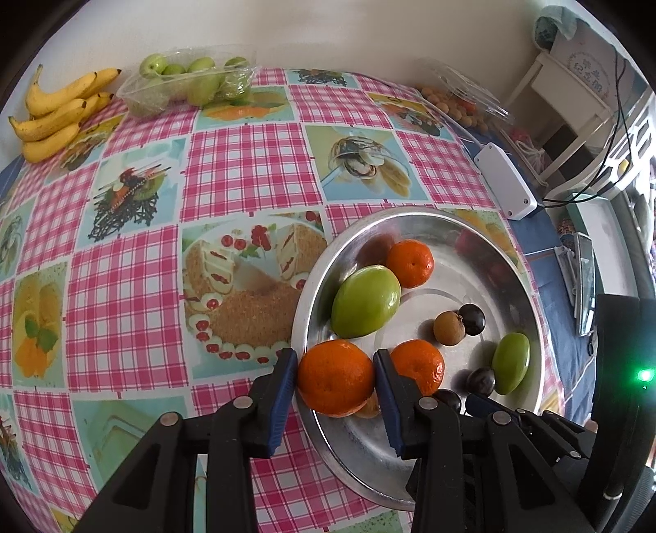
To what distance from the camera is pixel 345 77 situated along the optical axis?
1.027 feet

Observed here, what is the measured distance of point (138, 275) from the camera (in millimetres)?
150

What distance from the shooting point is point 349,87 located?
0.306 m

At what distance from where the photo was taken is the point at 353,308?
15.2 cm

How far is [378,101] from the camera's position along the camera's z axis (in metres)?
0.305

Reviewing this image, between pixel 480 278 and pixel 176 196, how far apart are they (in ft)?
0.955

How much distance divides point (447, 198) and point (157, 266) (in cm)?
29.2

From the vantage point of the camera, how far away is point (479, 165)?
301 millimetres

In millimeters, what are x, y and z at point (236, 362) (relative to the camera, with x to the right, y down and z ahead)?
(-62, 48, 150)

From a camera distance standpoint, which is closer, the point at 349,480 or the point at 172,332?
the point at 349,480

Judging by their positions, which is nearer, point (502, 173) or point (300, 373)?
point (300, 373)

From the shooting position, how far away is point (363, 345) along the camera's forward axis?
17.3 cm

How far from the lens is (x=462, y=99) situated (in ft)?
1.162

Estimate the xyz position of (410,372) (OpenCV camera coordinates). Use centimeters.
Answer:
(4.8, 5.1, 14.3)

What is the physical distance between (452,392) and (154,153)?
1.138 feet

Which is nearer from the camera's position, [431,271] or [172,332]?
[172,332]

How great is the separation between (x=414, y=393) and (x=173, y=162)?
26.7 centimetres
